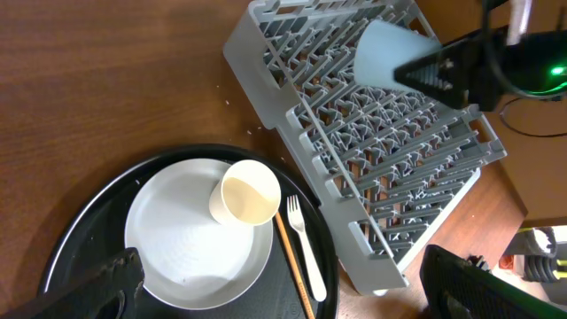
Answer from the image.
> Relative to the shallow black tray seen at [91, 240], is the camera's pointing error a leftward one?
No.
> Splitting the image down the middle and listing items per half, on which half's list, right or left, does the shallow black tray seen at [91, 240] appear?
Left.
